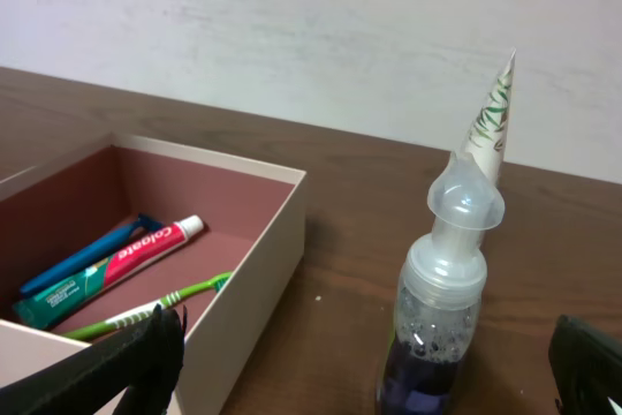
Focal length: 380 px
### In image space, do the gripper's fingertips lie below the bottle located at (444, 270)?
Yes.

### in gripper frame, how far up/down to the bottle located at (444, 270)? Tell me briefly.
Go 0.028 meters down.

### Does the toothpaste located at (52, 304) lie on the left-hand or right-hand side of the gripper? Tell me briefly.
Left.

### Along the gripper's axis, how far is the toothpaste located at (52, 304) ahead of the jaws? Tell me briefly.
0.142 meters from the fingertips.

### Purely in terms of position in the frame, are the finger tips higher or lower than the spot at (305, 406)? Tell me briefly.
In the frame, the finger tips appear higher than the spot at (305, 406).

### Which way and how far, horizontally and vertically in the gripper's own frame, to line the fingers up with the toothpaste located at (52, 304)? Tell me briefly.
Move 0.229 meters to the left and 0.107 meters down.

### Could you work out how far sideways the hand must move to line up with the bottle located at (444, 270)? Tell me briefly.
My estimate is 0.036 meters to the right.

